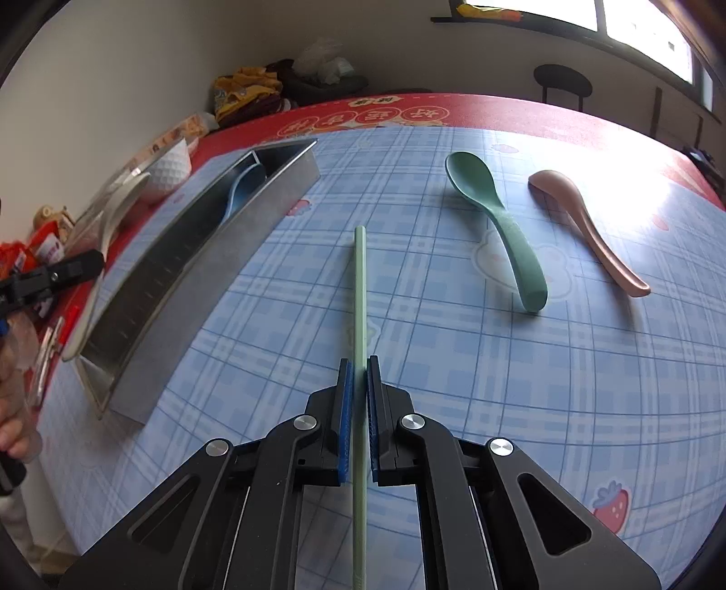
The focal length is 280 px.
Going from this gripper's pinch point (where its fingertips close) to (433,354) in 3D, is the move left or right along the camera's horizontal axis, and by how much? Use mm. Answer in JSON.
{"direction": "right", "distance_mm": 35}

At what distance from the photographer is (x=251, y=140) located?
430 millimetres

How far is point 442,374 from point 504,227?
3.59 inches

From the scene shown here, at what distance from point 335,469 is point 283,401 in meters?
0.076

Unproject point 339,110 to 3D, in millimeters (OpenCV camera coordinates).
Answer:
(-34, -342, 418)

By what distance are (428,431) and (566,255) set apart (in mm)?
151

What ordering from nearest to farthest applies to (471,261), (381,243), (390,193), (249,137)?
(471,261) < (381,243) < (390,193) < (249,137)

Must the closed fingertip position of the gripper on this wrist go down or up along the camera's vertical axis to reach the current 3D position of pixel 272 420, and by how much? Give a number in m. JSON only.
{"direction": "down", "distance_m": 0.023}

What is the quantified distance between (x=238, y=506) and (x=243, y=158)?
0.997 feet

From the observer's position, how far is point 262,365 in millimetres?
148

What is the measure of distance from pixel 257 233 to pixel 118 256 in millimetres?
311

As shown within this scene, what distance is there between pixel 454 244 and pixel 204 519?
0.593ft

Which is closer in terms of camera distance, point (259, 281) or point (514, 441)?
point (514, 441)

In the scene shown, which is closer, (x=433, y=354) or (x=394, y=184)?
(x=433, y=354)

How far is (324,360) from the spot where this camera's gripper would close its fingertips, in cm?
2.4

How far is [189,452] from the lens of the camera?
12.3 cm

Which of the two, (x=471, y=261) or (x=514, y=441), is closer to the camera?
(x=514, y=441)

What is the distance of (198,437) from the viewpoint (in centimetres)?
12.8

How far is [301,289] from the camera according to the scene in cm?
17.5

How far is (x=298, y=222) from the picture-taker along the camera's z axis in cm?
22.1

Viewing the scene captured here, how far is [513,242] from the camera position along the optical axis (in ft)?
0.446

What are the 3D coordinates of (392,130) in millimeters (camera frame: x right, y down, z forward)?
(43, -216, 305)

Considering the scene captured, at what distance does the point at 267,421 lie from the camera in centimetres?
12.8

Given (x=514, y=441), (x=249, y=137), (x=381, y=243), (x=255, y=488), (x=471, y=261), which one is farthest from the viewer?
(x=249, y=137)

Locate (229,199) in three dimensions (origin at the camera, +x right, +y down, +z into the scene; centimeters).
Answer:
(-11.9, -9.4, 22.8)

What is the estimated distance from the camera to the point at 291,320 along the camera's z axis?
16.3 cm

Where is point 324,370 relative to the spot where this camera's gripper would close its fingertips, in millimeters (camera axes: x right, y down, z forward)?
(-18, -2, 9)
